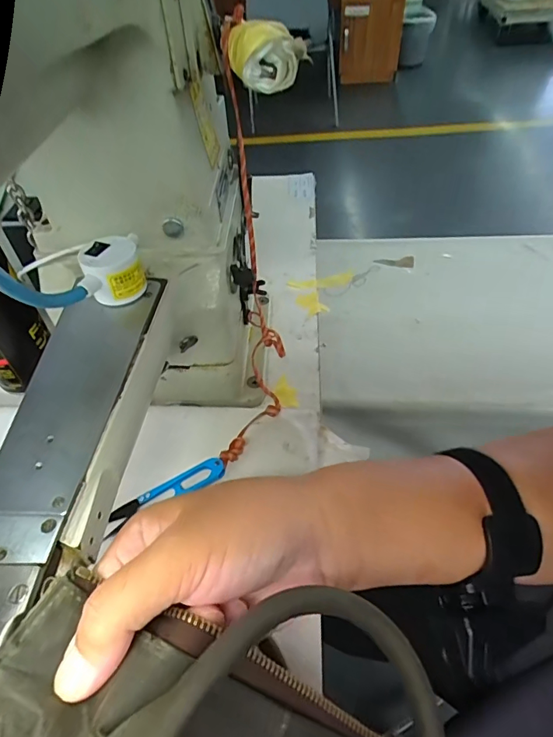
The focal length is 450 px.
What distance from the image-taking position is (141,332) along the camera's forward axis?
0.278 m

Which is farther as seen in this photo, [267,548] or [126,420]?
[126,420]

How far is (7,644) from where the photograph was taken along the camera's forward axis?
0.164m

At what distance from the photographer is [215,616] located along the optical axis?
0.177 meters

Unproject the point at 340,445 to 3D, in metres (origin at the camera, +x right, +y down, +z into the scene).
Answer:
(0.058, 0.070, 0.407)

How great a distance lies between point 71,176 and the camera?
28.6 cm

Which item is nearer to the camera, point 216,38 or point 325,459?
point 216,38

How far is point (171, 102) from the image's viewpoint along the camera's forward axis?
0.258m

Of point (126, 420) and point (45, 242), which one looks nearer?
point (126, 420)

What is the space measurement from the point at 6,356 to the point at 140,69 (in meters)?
0.285

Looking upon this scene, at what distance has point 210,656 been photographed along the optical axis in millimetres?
155

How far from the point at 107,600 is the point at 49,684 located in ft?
0.115

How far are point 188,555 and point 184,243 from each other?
0.729ft

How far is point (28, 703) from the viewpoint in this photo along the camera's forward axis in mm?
154

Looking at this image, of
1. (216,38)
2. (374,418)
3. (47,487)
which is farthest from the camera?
(374,418)

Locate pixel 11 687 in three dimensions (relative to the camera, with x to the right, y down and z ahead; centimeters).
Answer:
(-9.2, 11.1, 15.6)

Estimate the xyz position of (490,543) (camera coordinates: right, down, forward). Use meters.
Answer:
(0.118, 0.096, 0.247)

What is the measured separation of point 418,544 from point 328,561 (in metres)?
0.051

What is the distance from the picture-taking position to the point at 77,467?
0.217 meters

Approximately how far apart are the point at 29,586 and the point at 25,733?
1.91 inches

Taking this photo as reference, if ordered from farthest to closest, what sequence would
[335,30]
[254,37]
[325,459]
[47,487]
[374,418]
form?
[335,30] > [374,418] > [325,459] > [254,37] > [47,487]

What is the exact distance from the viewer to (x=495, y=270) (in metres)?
0.852

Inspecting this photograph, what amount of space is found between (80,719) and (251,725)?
0.062 meters
